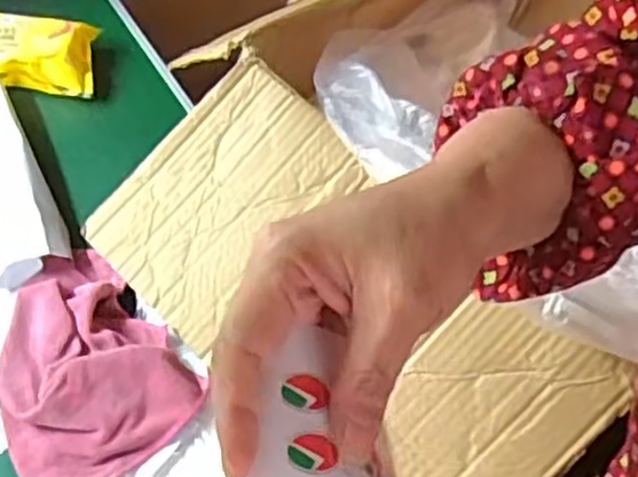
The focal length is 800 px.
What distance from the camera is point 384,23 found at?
1.053 metres

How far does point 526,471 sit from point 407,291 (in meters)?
0.352

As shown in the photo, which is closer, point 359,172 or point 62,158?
point 359,172

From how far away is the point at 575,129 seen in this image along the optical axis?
0.336m

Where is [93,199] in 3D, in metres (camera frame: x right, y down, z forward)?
(-0.230, -0.040, 0.801)

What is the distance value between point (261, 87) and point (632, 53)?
416 millimetres

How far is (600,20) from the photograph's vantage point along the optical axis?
38.6 centimetres

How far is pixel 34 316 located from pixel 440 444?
13.86 inches

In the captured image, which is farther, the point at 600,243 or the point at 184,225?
the point at 184,225

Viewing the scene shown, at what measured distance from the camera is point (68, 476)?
0.599 meters

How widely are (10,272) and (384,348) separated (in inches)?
20.16

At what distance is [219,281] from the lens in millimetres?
695

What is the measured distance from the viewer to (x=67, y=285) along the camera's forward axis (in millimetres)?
711

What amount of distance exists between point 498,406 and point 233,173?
0.992 feet

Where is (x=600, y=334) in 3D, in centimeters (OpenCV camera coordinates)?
(19.0, 6.7, 56.4)

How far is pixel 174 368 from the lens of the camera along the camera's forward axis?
0.654 metres

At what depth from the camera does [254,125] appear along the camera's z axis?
2.372ft

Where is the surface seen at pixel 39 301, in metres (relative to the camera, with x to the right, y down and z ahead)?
(-0.242, 0.054, 0.670)

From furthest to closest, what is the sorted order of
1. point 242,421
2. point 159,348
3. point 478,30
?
point 478,30 → point 159,348 → point 242,421

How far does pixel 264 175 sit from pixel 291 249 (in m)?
0.423

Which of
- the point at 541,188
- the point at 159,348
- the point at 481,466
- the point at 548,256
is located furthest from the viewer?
the point at 159,348

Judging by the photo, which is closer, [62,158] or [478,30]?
[62,158]

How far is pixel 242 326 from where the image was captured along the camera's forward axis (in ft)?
0.938
